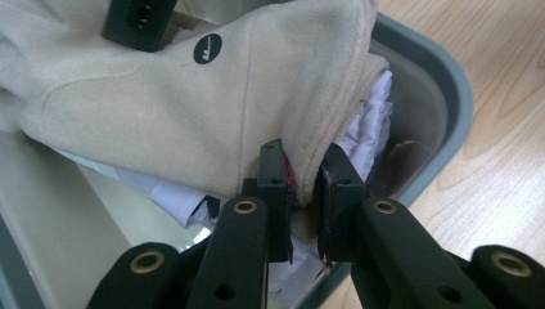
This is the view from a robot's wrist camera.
**Along the viewing direction, how far away is point (90,225)? Tell me briefly.**
From the lens, point (90,225) is about 17.9cm away.

**What's the range from the camera to the white clothing near (372,122)? Tell me briefly.**
The camera is separated from the white clothing near (372,122) by 10.5cm.

**Report the point-to-point distance between the white clothing near (372,122) and point (417,177). Tell me briefly.**
The white clothing near (372,122) and point (417,177) are 2.5cm apart.

**Quick one: depth of point (160,193)? Tell me briefly.**
From where the picture was taken, point (160,193) is about 11.4cm away.

**For this photo, is point (211,218) or point (100,205) closer to the camera? Tell me briefly.**
In the depth comparison of point (211,218) and point (100,205), the closer one is point (211,218).

**Find the distance between point (27,236) and the camera. Tell me briefly.**
Point (27,236) lies at roughly 13.2cm from the camera.

**What's the range from the camera to point (455,68)? Tell me briefly.**
The z-distance from the camera to point (455,68) is 10.9cm.

